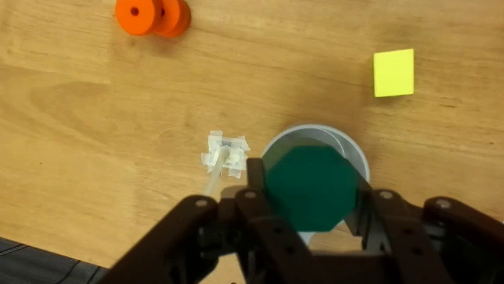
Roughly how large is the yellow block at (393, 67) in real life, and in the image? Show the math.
True size ≈ 3.4 cm
Edges: (393, 50), (394, 95)
Apparent size = sqrt((394 - 393)^2 + (95 - 50)^2) = 45 px
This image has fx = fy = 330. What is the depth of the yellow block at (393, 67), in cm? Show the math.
Distance from the camera = focal length * true size / apparent size = 330 * 3.4 / 45 = 24.9 cm
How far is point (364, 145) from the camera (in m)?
0.295
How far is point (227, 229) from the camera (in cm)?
11.7
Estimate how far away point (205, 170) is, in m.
0.332
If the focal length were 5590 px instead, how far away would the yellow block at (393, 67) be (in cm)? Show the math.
Distance from the camera = focal length * true size / apparent size = 5590 * 3.4 / 45 = 422.4 cm
